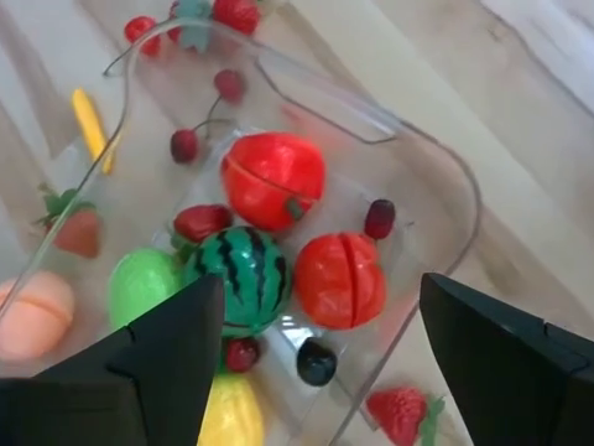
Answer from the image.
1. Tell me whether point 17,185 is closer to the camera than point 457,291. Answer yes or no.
No.
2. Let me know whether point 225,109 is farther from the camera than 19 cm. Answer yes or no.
Yes.
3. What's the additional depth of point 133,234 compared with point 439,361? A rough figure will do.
19 cm.
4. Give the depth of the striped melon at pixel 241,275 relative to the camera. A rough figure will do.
21 cm.
